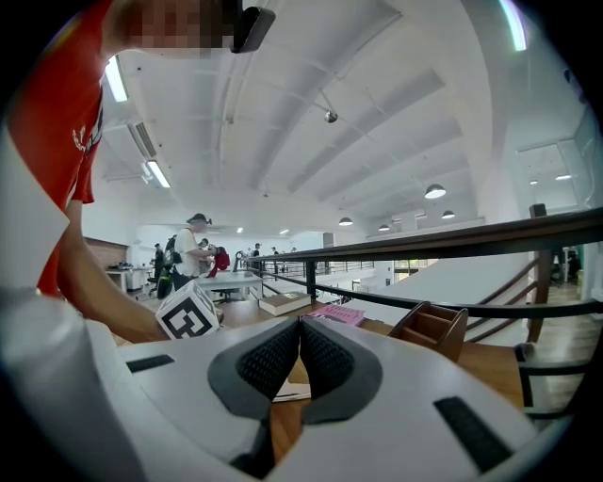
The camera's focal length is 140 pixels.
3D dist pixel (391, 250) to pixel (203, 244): 373.1 centimetres
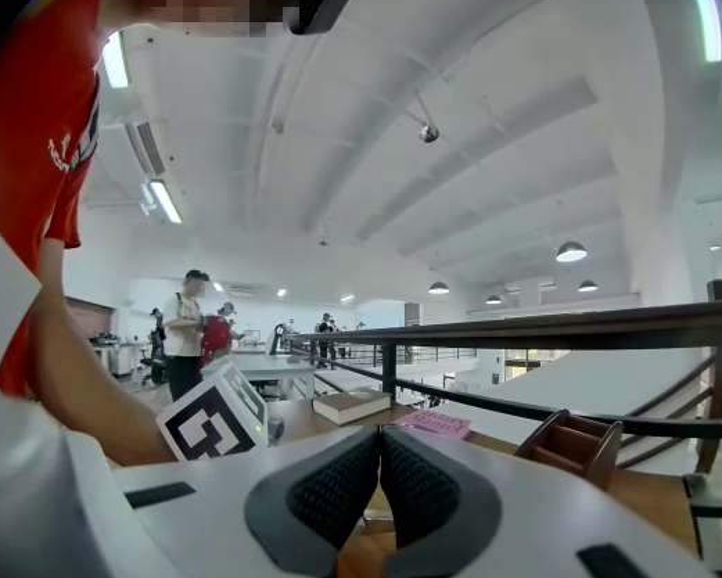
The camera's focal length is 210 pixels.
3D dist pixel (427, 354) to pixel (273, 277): 540.0 centimetres
